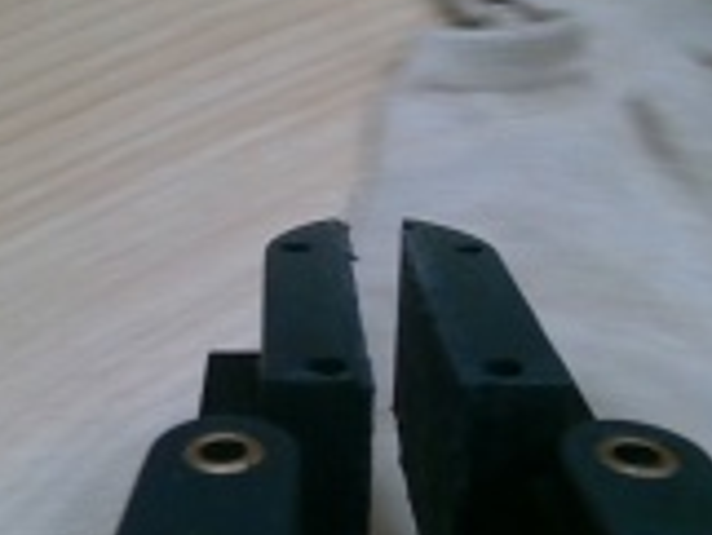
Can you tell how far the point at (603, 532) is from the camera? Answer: Around 6.5 cm.
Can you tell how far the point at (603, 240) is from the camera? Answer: Around 17.1 cm.
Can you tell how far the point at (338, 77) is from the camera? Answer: Around 18.8 cm.
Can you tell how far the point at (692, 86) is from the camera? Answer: Around 20.0 cm.
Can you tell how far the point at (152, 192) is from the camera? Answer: Around 16.5 cm.
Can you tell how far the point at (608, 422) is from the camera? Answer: Around 7.7 cm.
